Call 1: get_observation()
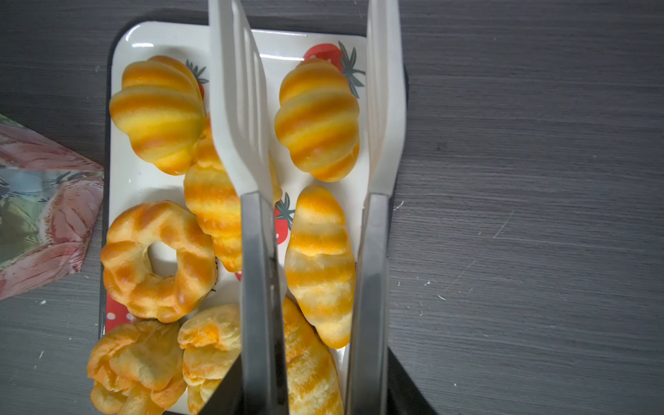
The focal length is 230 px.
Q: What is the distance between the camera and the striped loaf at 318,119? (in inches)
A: 6.4 inches
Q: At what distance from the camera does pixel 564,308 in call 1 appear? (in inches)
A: 8.1 inches
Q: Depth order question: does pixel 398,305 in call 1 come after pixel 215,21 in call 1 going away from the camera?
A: yep
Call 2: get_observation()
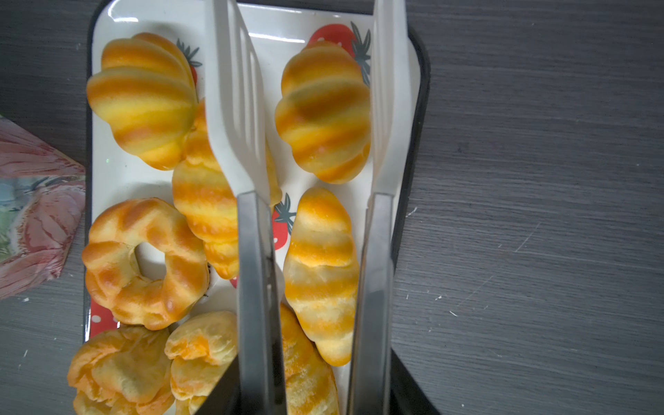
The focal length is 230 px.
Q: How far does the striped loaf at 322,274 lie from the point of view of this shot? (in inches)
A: 6.5 inches
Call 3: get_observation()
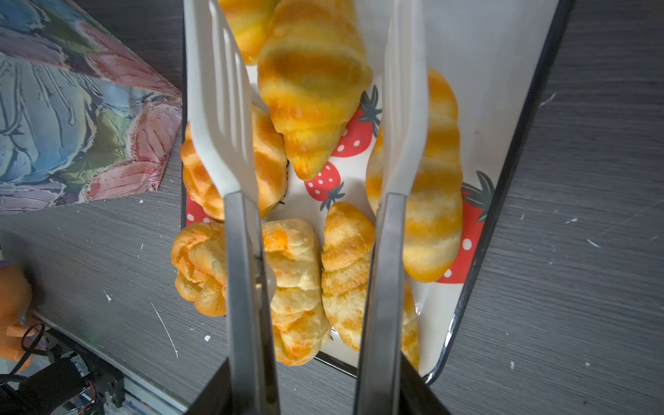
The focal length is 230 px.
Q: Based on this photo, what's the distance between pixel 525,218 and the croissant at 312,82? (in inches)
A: 6.4 inches
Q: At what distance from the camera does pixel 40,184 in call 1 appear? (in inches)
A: 7.0 inches
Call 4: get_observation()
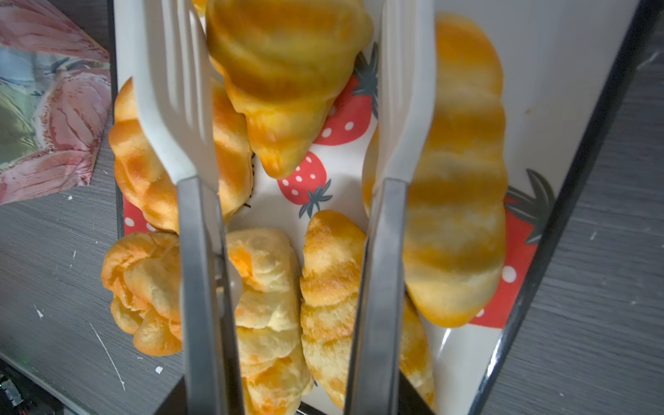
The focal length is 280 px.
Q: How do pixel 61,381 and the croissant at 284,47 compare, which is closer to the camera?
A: the croissant at 284,47
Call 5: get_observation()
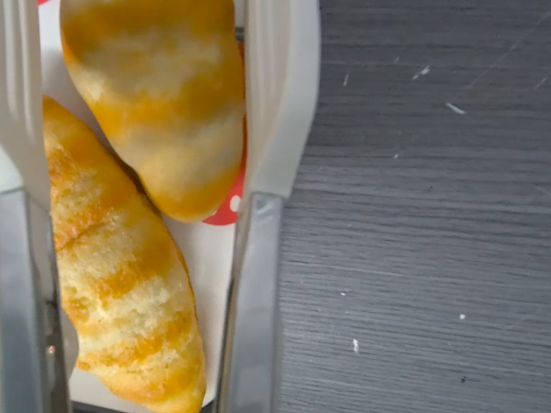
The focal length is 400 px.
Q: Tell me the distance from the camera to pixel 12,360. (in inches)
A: 2.2 inches
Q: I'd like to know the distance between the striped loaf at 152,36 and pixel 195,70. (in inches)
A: 0.6 inches
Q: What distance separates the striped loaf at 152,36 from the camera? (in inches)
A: 4.6 inches
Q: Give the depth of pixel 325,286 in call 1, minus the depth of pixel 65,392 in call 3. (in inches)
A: -7.1 inches
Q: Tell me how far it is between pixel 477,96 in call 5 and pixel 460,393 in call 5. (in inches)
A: 4.7 inches
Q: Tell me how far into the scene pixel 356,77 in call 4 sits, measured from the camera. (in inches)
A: 5.8 inches
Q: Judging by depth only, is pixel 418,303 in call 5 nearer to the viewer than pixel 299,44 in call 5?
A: nope
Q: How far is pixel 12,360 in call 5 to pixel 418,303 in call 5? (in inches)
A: 6.7 inches
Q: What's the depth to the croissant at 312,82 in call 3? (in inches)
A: 5.6 inches
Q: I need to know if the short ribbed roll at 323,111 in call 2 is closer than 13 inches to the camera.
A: yep
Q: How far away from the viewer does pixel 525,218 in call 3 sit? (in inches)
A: 6.1 inches
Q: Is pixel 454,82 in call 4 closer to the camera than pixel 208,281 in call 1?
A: yep
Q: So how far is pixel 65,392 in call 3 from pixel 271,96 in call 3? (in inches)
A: 21.1 inches
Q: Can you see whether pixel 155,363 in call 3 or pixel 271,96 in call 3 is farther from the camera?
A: pixel 155,363 in call 3
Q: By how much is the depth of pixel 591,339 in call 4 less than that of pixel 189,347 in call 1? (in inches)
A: 1.6 inches
